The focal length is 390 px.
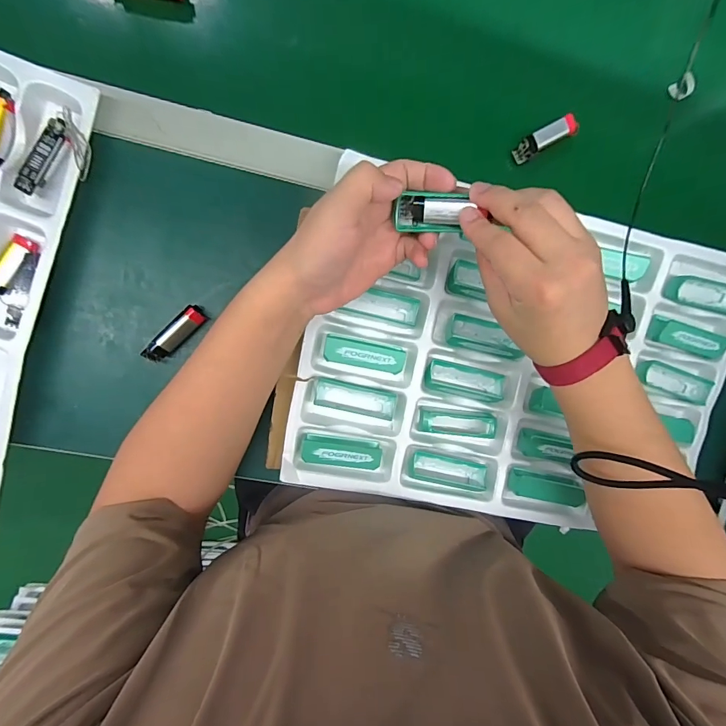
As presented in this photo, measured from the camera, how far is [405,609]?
246mm

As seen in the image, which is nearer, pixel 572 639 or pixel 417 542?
pixel 572 639

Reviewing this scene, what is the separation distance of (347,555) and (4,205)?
0.416m

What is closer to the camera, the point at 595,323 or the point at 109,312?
the point at 595,323

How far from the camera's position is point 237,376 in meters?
0.314

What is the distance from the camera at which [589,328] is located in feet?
0.912

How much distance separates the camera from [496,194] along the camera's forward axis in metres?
0.275

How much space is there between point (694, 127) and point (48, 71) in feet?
2.293

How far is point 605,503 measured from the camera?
0.334 meters

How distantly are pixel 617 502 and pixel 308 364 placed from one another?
30.4 centimetres

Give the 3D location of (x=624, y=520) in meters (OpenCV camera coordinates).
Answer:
(0.228, 0.138, 0.323)

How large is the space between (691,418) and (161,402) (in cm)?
55.0

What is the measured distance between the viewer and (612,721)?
190mm

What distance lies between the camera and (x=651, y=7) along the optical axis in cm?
43.1

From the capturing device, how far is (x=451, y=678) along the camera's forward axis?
0.201 meters

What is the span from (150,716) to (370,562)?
0.514 feet

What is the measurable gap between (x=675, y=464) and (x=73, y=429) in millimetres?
552

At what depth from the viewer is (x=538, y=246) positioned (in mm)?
255

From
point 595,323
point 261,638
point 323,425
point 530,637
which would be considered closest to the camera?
point 261,638

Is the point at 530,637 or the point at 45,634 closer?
the point at 45,634

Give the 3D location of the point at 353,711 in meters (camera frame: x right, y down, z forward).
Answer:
(-0.004, 0.168, 0.174)

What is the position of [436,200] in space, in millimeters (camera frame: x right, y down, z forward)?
(55, -117, 299)

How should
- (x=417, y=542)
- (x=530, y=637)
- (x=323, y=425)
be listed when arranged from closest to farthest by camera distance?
(x=530, y=637)
(x=417, y=542)
(x=323, y=425)
